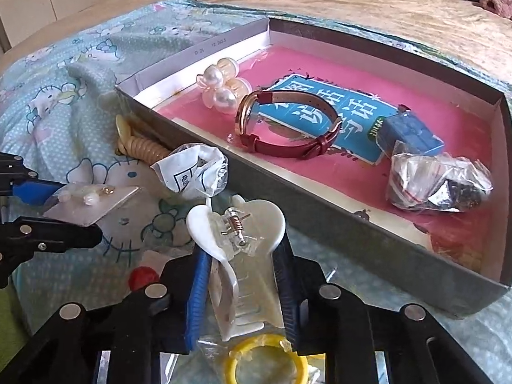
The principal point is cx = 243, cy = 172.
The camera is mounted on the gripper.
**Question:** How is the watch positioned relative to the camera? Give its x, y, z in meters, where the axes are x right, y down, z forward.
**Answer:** (0.002, -0.031, 0.191)

